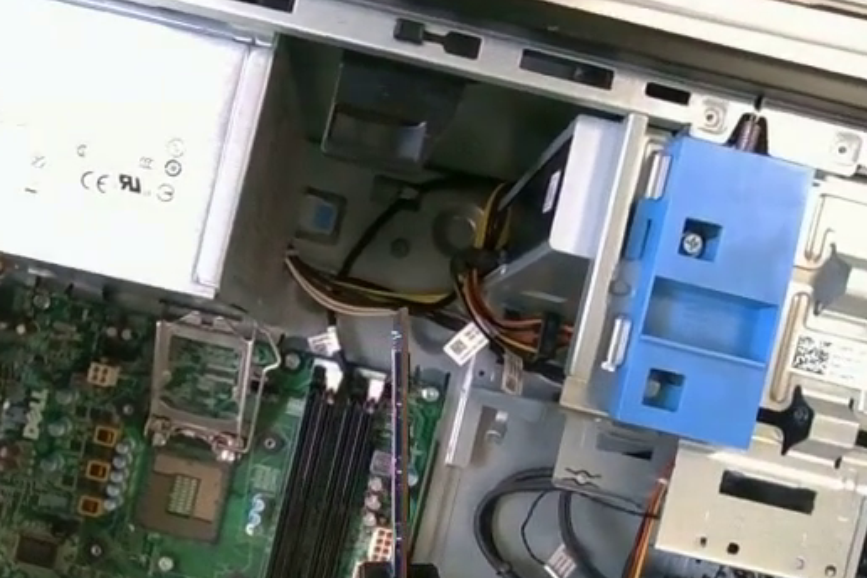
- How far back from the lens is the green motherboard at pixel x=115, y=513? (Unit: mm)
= 342
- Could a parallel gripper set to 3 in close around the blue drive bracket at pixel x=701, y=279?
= Yep.
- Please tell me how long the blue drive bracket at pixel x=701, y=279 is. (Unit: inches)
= 3.2
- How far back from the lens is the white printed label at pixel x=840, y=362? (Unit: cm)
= 19.5
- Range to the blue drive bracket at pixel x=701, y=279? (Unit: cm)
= 18.5
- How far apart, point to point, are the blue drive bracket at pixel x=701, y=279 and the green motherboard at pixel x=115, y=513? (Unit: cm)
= 28.8
